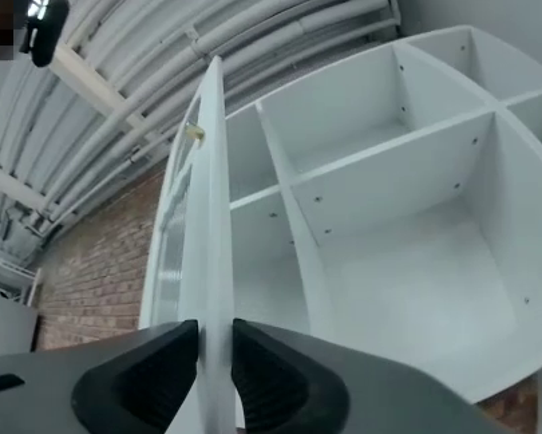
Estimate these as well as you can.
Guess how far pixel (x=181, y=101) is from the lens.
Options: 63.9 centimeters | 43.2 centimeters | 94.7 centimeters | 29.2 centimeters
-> 94.7 centimeters
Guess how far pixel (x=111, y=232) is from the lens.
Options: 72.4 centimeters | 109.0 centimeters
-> 109.0 centimeters
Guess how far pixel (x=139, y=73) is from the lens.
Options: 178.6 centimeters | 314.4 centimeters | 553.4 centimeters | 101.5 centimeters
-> 101.5 centimeters
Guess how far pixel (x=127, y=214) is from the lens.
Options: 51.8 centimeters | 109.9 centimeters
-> 109.9 centimeters
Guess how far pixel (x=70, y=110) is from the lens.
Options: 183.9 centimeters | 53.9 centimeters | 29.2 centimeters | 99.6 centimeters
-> 99.6 centimeters
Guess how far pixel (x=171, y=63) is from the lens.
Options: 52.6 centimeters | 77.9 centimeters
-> 77.9 centimeters
